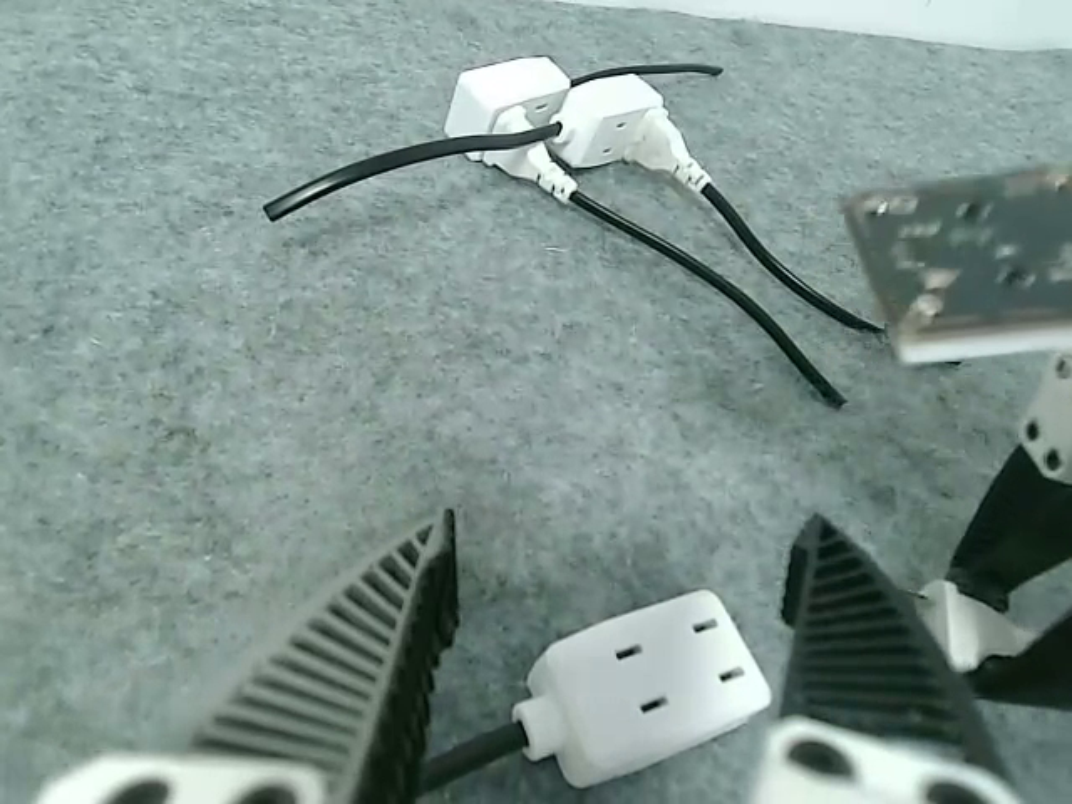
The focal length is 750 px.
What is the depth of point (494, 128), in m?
0.29
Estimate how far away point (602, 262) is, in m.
0.29
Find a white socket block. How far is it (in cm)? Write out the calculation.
Location: (645, 684)
Endpoints: (526, 736), (744, 642)
Size in pixels = √((744 - 526)² + (736 - 642)²) = 237 px
True size ≈ 5.7 cm
Depth = focal length · true size / size in pixels = 750 · 5.7 / 237 = 18.0 cm
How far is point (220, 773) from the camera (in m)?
0.07
